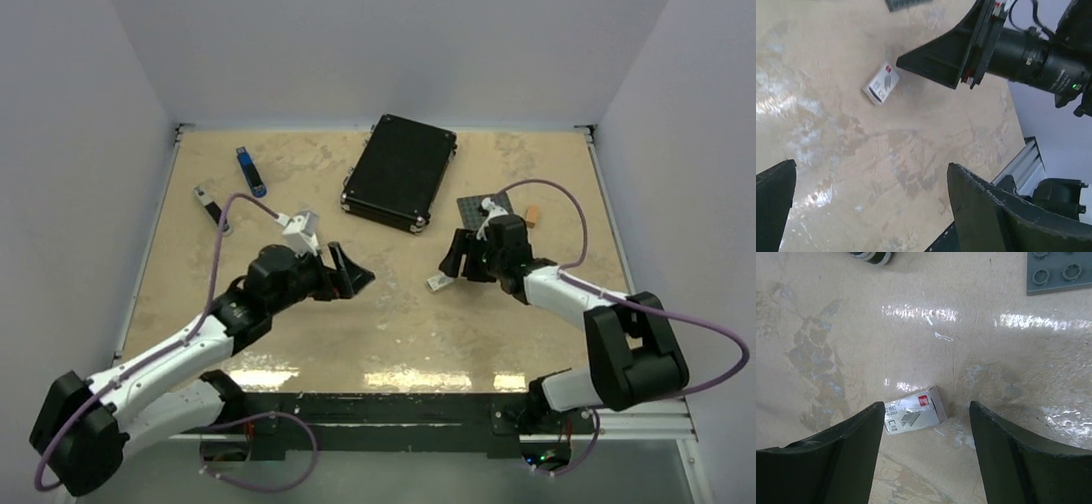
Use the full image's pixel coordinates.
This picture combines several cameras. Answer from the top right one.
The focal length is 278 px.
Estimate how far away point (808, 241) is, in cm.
28.1
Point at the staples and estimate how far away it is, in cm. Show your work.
Position in the image: (881, 84)
Edges: (872, 77), (891, 91)
Span in the image = √((891 − 872)² + (91 − 77)²) = 24 px
True span ≈ 3.3 cm
Depth = focal length × true span / span in the image = 278 × 3.3 / 24 = 38.2 cm
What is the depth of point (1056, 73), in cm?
29.7
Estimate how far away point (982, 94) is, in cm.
58.3
